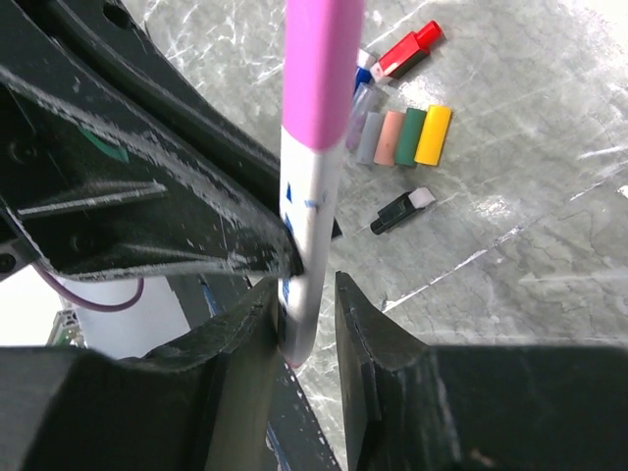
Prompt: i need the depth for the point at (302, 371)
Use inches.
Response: Roughly 12.1in.

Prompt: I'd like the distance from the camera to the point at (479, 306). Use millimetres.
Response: Roughly 207mm.

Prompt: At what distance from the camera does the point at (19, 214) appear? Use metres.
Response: Roughly 0.103m.

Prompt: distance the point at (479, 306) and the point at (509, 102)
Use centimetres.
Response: Roughly 10.5cm.

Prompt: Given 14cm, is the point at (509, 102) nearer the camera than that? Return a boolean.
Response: False

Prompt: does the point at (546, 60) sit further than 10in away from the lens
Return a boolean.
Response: False

